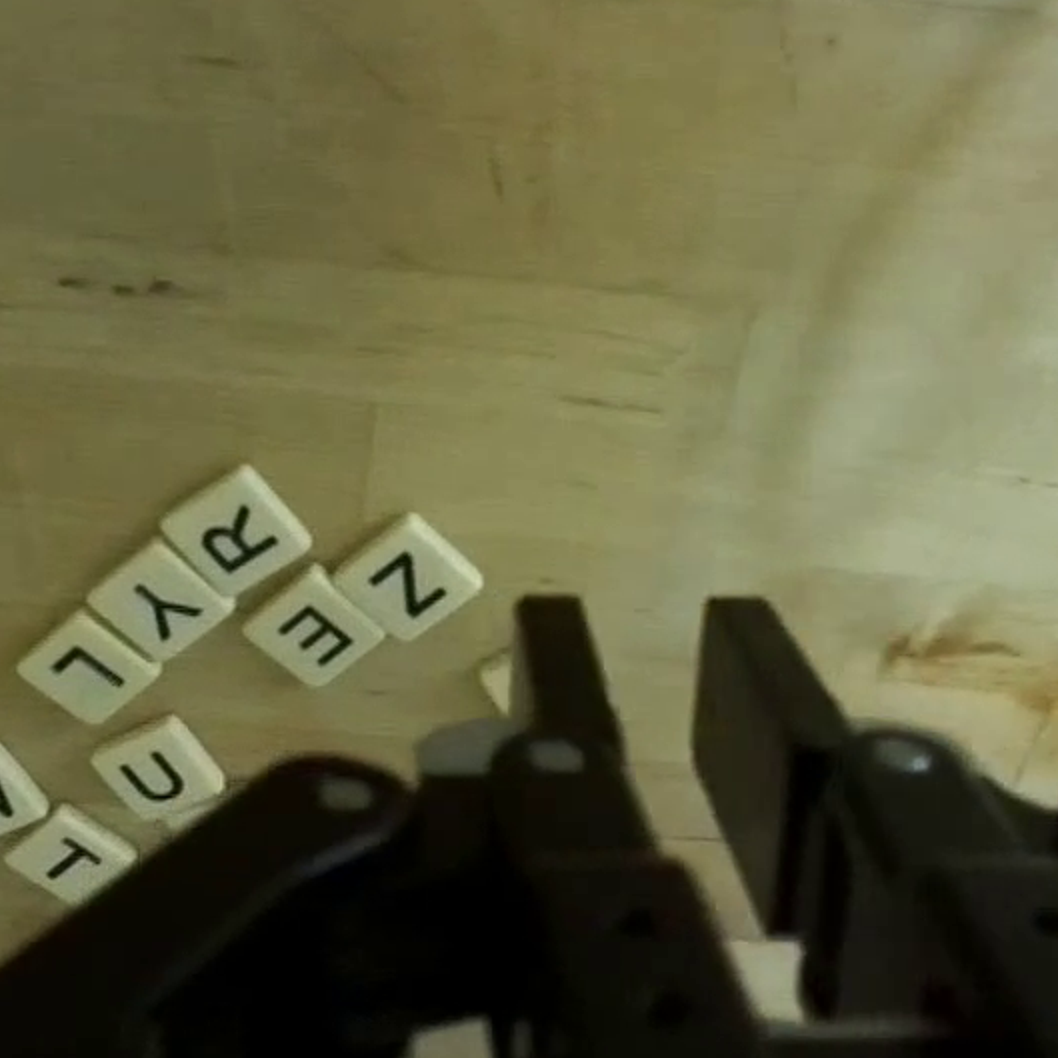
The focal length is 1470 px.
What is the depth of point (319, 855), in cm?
11.2
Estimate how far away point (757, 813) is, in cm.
14.9
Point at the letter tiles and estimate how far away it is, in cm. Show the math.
Pixel: (237, 533)
Edges: (202, 490), (264, 578)
Apparent size = sqrt((264 - 202)^2 + (578 - 490)^2) = 108 px
Real size ≈ 1.9 cm
Distance = focal length * real size / apparent size = 1470 * 1.9 / 108 = 25.9 cm
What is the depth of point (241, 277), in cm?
22.3
